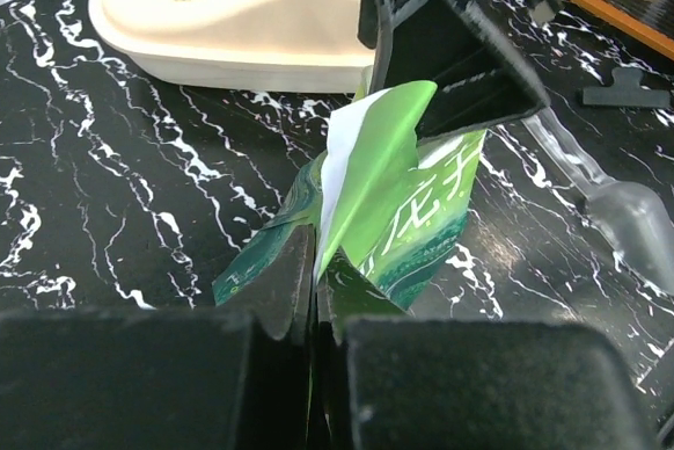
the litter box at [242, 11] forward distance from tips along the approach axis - 10 inches.
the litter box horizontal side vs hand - Left.
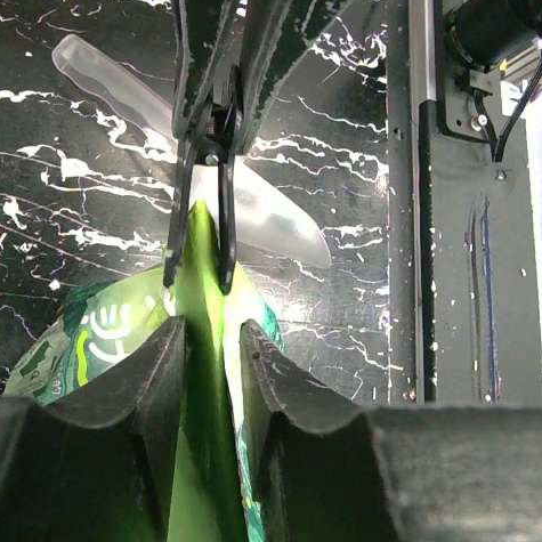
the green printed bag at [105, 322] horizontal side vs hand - Left.
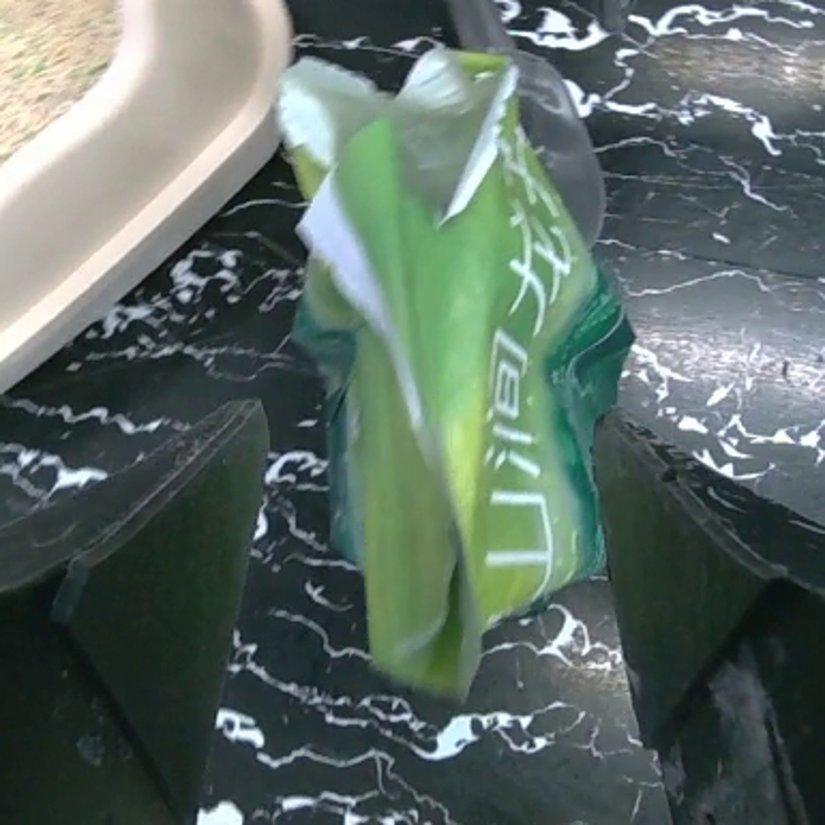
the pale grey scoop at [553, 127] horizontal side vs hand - Right.
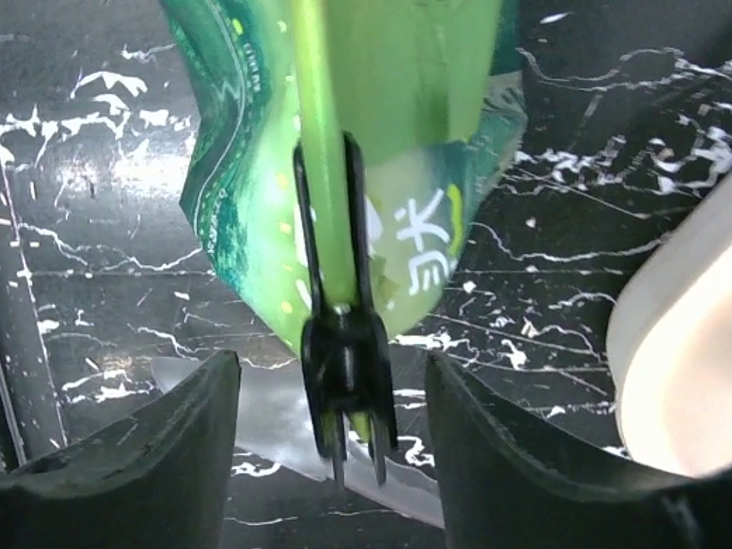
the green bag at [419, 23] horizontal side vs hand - Right.
